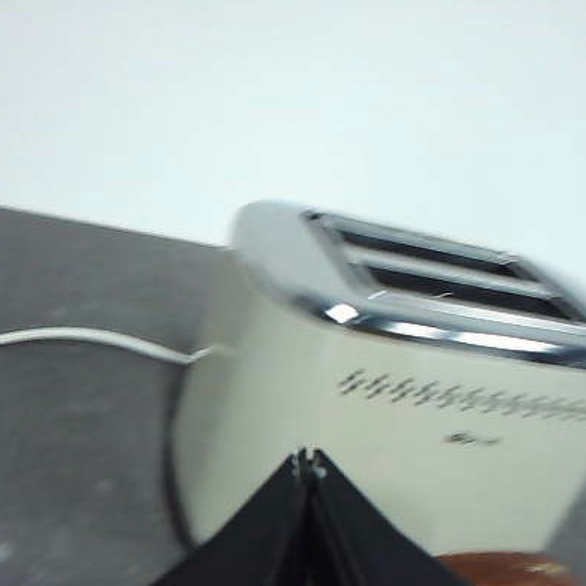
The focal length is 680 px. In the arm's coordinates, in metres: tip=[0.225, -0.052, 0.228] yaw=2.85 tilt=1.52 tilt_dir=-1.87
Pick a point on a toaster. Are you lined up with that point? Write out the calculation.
Toaster: pixel (416, 410)
Spot straight below the gripper: below the picture
Offset right in the picture ≈ 0.075 m
Offset up in the picture ≈ 0.175 m
Picture right, in the arm's axes = (cos(yaw), sin(yaw)) = (cos(2.85), sin(2.85)) = (-0.958, 0.287)
Picture up, in the arm's axes = (-sin(yaw), cos(yaw)) = (-0.287, -0.958)
Move = offset right × picture right + offset up × picture up = 0.075 × (-0.958, 0.287) + 0.175 × (-0.287, -0.958) = (-0.122, -0.146) m
Goal = tip + move = (0.225, -0.052) + (-0.122, -0.146) = (0.103, -0.198) m
Length of the move = √((-0.122)² + (-0.146)²) = 0.190 m
Lined up (within 0.02 m)? 0.190 ≥ 0.02, so no
